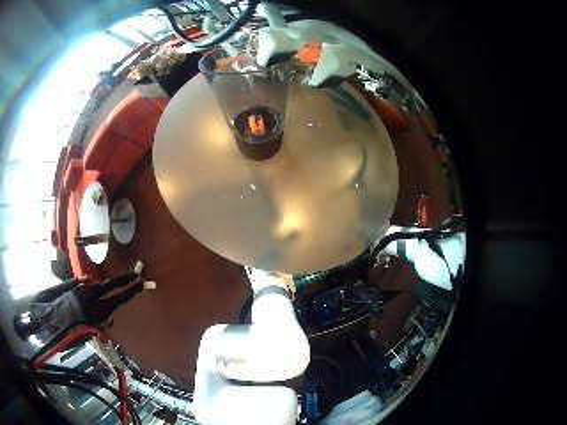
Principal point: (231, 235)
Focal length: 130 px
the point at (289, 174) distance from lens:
309mm.
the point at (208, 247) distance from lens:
383mm.
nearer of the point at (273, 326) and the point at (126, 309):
The point at (273, 326).
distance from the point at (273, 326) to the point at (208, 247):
271mm.
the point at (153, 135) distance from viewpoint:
1067mm.
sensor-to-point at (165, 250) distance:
1349mm.
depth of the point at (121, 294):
1041mm.
